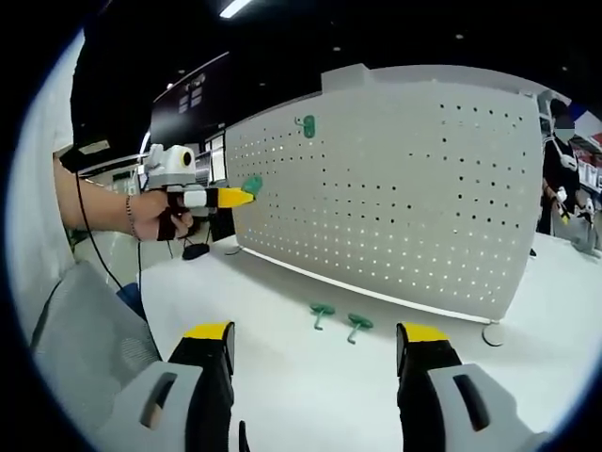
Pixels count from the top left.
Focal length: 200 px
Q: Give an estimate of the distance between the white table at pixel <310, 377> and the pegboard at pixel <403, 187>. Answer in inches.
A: 11.6 in
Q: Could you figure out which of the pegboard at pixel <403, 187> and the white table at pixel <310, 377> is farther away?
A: the pegboard
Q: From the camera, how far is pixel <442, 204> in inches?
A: 9.5 in
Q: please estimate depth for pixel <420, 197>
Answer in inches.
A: 10.2 in
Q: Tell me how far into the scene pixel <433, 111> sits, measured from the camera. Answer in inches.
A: 8.1 in
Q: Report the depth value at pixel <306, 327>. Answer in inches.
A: 11.7 in
